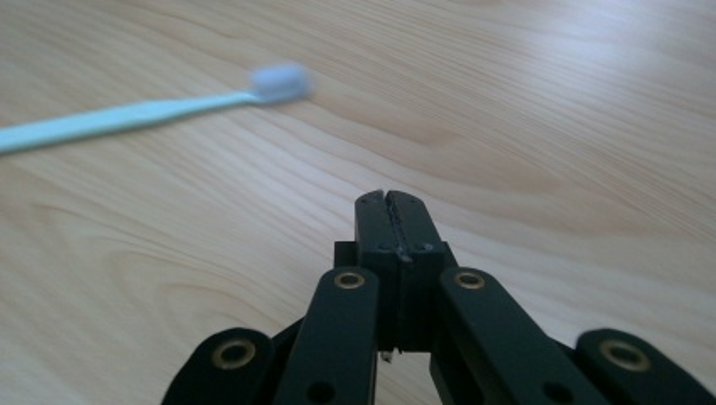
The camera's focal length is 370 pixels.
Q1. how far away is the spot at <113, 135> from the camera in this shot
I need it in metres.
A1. 0.184 metres

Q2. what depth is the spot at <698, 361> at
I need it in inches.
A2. 5.4 inches

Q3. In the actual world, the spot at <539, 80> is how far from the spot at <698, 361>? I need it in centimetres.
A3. 13.9 centimetres

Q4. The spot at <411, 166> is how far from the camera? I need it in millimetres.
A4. 172 millimetres

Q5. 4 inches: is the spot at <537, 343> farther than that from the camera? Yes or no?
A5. no

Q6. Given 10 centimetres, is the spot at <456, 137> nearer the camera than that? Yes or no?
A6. no

